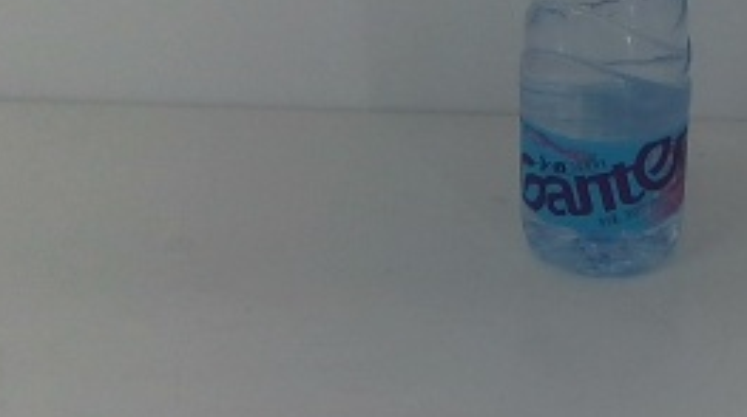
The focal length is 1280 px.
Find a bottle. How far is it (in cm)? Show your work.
Position in the image: (606, 58)
Edges: (524, 49), (688, 49)
Apparent size = 688 - 524 = 164 px
Physical size: about 6.3 cm
Depth = focal length * physical size / apparent size = 1280 * 6.3 / 164 = 49.2 cm
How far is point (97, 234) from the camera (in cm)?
53.3
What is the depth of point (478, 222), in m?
0.552
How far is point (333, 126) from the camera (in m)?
0.640
